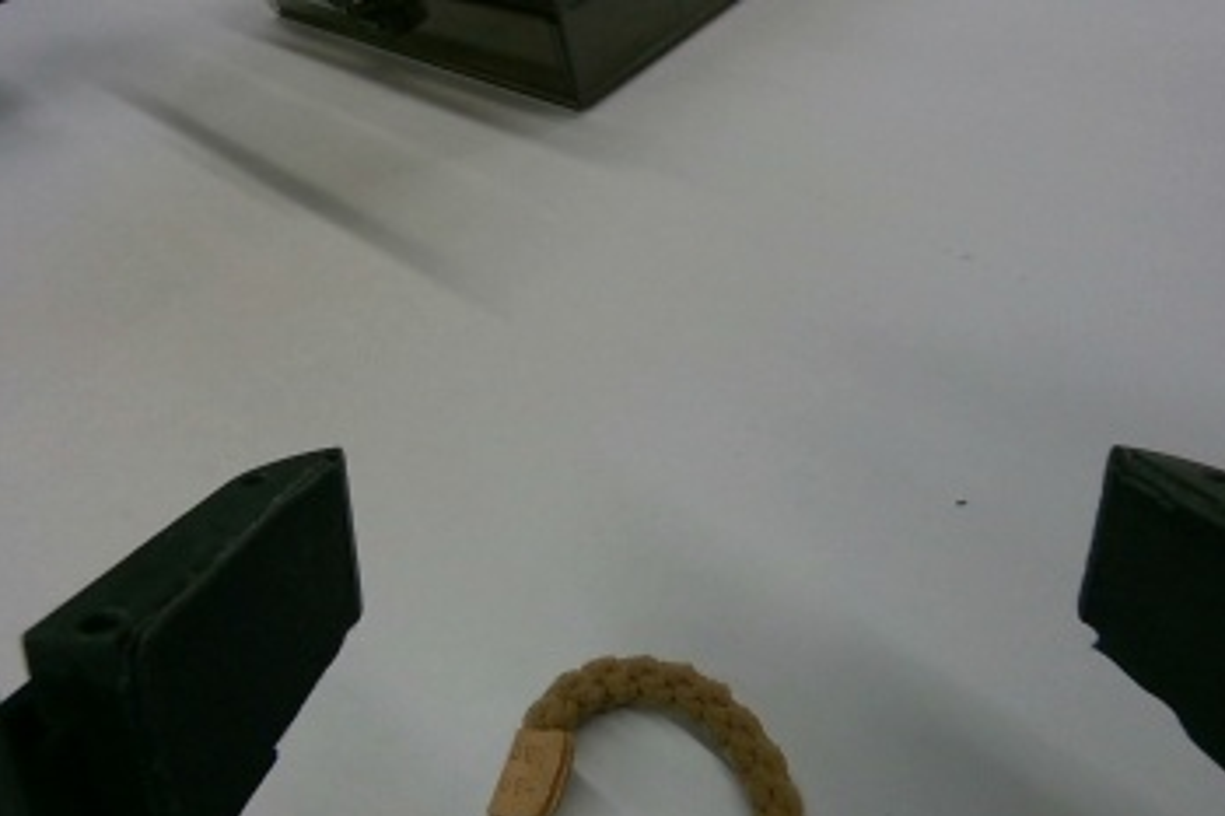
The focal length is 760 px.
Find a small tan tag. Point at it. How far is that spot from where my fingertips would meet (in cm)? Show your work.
Where the fingertips would meet: at (706, 464), depth ≈ 11.2 cm
Small tan tag: at (537, 772), depth ≈ 13.3 cm
Forward = object depth − fingertip depth = 13.3 − 11.2 = 2.1 cm
Right of the fingertips ≈ -2.8 cm
Down from the fingertips ≈ 5.5 cm
Straight-line distance = √(forward² + right² + down²) = √(2.1² + (-2.8)² + 5.5²) = 6.5 cm
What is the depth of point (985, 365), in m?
0.178
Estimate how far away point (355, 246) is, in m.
0.251
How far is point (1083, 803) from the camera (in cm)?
12.1
